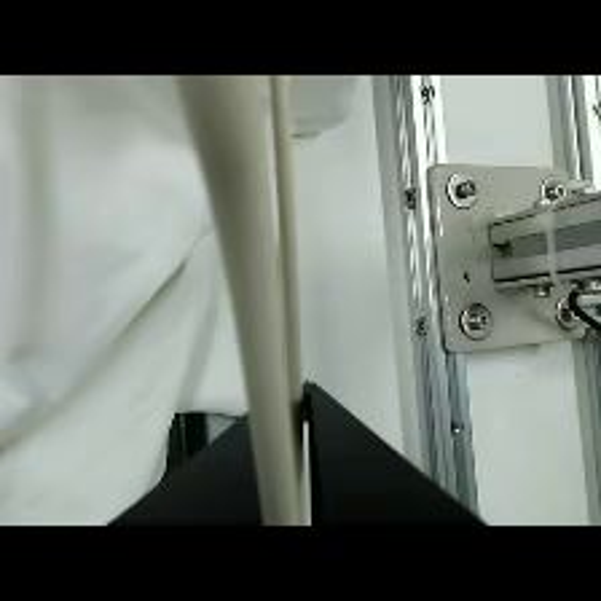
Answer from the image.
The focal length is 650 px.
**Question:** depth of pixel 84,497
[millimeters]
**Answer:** 264mm

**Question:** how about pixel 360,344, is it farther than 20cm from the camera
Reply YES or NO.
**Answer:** YES

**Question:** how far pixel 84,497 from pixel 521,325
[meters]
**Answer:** 0.247m

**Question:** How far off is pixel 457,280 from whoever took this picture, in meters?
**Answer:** 0.345m

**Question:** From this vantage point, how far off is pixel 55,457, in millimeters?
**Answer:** 262mm

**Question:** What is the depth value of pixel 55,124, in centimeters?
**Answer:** 27.5cm

